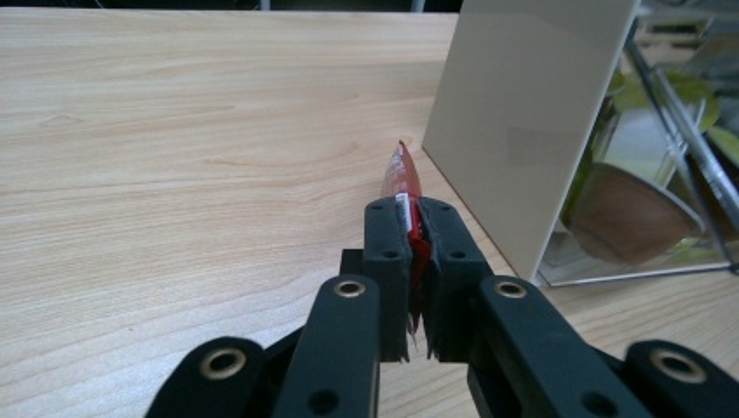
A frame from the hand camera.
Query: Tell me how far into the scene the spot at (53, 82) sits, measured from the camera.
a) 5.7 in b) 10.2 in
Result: b
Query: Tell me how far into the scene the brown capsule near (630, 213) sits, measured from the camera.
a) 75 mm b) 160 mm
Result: b
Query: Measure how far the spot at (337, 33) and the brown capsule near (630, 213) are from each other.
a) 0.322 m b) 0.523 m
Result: a
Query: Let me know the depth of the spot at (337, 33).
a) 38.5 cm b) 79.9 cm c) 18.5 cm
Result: a
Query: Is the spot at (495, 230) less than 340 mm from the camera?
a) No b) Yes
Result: b
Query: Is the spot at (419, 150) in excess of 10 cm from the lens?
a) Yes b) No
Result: a
